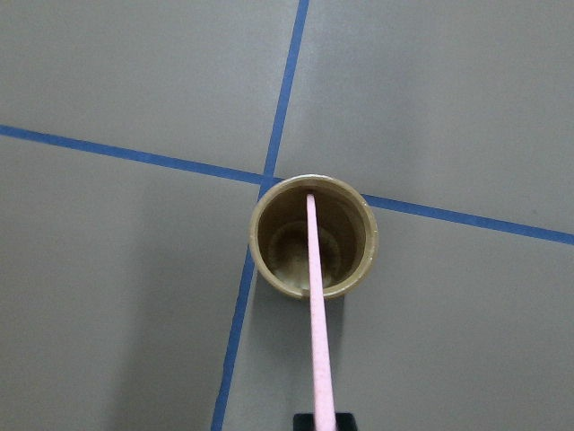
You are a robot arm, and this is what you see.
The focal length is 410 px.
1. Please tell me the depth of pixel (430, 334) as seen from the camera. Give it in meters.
0.386 m.
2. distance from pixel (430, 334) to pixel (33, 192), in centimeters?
Close to 39.9 cm.
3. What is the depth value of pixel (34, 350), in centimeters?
37.8 cm, roughly.
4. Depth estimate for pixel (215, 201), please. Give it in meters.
About 0.400 m from the camera.
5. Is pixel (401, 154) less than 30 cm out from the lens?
no
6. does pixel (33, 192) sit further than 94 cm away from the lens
no
